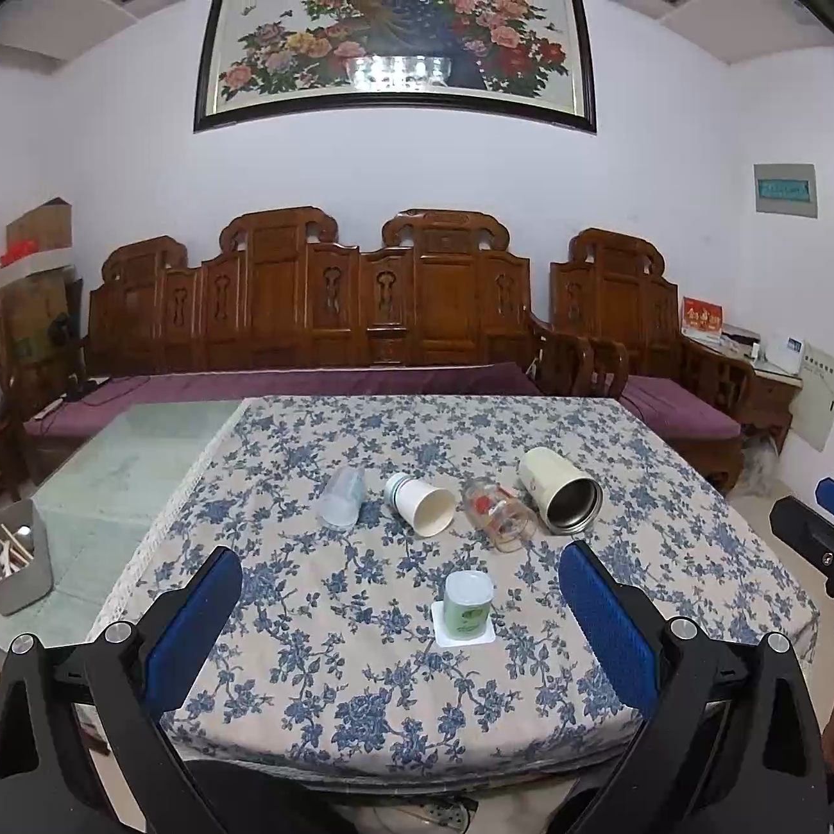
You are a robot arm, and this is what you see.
Is the white paper cup seen at column 421, row 504 narrow enough to fit between gripper fingers opened all the way to 4 cm? (yes/no)

No

With respect to the white square coaster seen at column 450, row 641, does the white paper cup seen at column 421, row 504 appear down or up in the frame?

Up

